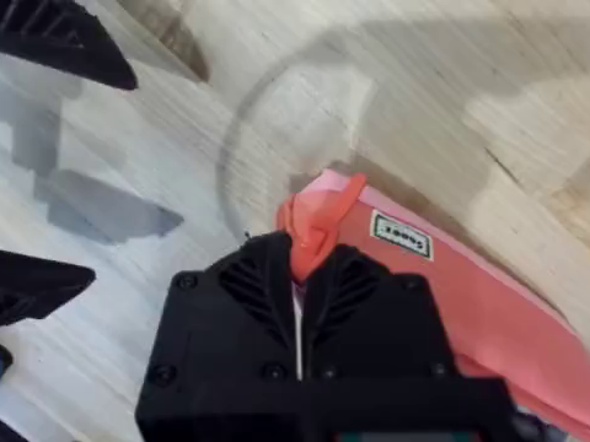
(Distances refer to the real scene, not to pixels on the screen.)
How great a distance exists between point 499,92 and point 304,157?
12.5 cm

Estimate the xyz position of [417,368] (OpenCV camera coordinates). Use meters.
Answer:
(0.032, 0.039, 0.119)

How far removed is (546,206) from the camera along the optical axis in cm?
28.4

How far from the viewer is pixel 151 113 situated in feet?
0.99

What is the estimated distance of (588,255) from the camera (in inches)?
11.42

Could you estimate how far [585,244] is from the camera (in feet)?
0.94

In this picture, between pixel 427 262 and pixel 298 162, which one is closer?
pixel 427 262

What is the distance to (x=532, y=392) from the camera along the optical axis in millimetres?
214

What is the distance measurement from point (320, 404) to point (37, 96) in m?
0.31

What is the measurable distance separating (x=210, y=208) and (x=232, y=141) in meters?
0.05

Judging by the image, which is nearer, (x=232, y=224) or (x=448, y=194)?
(x=448, y=194)

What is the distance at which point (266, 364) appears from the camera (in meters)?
0.12

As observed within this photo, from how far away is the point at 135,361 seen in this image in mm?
370

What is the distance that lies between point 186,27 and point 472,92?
7.13 inches

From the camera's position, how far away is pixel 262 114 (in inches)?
11.46

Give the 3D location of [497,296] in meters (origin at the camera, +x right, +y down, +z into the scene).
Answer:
(0.108, 0.040, 0.240)

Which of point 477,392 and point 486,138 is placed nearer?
point 477,392
